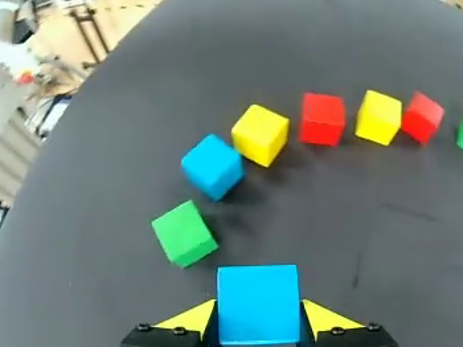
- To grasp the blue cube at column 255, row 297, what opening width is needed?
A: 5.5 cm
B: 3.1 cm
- B: 3.1 cm
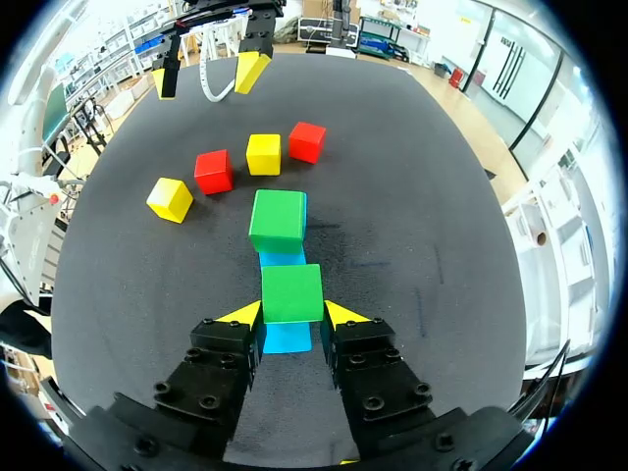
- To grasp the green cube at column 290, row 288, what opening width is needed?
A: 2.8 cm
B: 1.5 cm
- A: 2.8 cm
